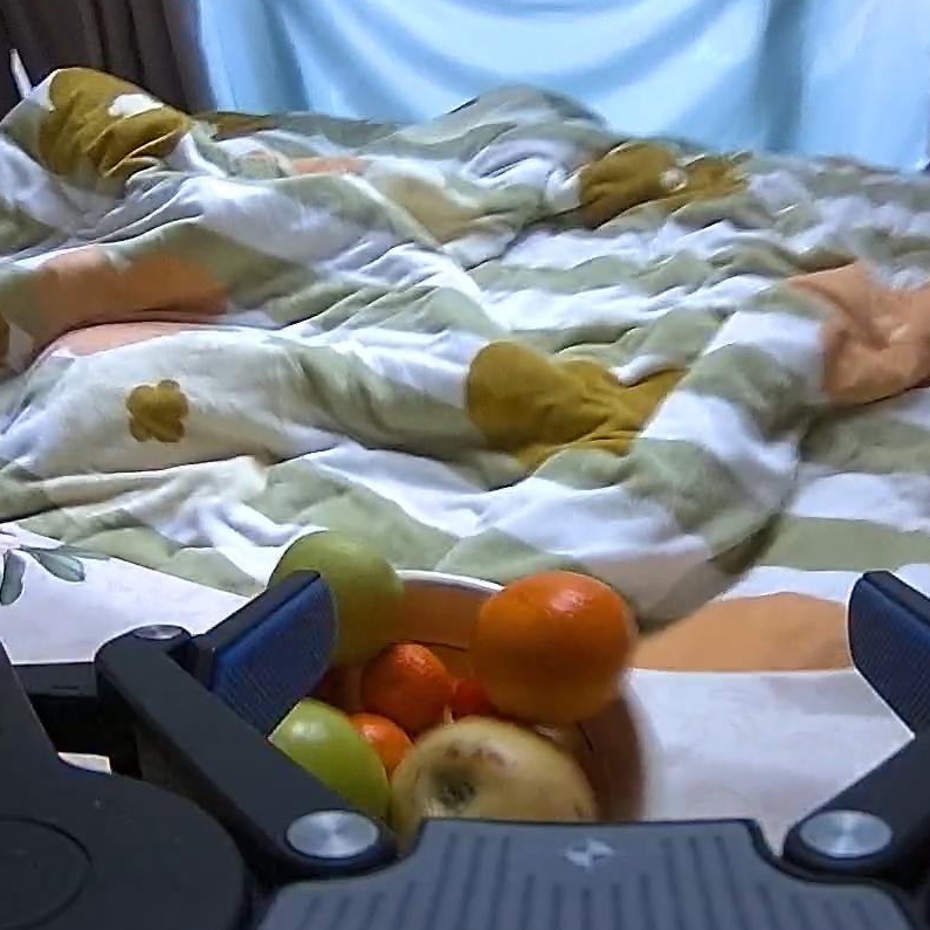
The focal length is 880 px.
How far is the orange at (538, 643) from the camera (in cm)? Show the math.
True size ≈ 5.2 cm
Opposite edges: (476, 626), (626, 668)
Size in the image = √((626 - 476)² + (668 - 626)²) = 156 px
Depth = focal length · true size / size in the image = 880 · 5.2 / 156 = 29.3 cm
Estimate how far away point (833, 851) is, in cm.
5.5
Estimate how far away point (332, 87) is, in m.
1.50
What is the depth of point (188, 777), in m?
0.07
